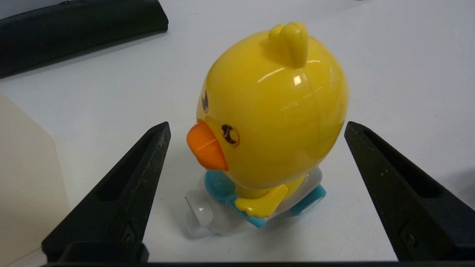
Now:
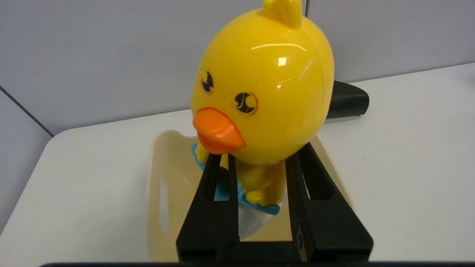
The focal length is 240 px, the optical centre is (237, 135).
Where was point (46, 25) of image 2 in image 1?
out of view
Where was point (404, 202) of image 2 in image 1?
hidden
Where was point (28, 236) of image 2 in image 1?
out of view
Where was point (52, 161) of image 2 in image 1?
out of view
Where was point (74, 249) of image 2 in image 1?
out of view
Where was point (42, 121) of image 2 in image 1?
out of view
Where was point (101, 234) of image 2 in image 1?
out of view
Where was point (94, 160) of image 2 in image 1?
out of view
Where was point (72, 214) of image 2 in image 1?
out of view
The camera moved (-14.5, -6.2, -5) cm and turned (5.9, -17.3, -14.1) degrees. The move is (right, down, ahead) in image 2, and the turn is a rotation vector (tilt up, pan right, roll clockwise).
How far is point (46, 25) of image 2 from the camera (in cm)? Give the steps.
Same point in image 1: out of view, so can't triangulate
Estimated depth ≈ 26.9 cm
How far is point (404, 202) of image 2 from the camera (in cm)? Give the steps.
Same point in image 1: hidden, so can't triangulate
Estimated depth ≈ 25.6 cm
